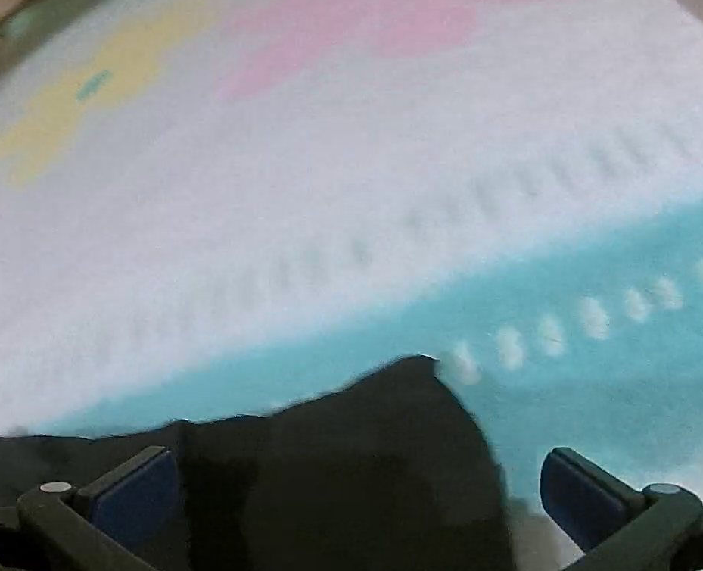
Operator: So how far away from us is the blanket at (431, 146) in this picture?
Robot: Somewhere near 311mm.
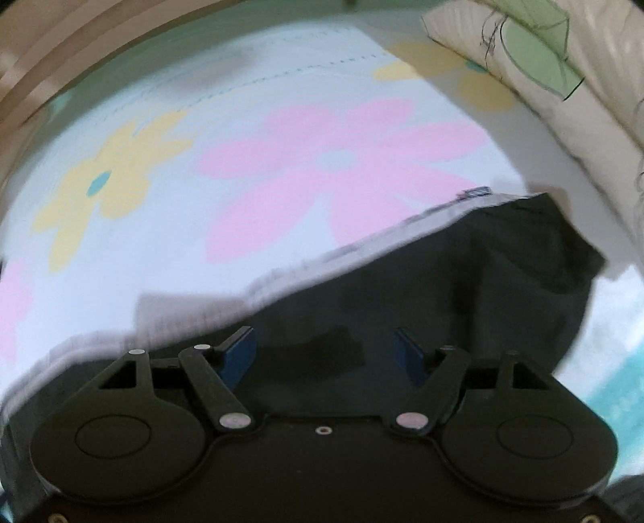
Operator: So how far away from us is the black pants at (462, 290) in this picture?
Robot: Somewhere near 181mm.
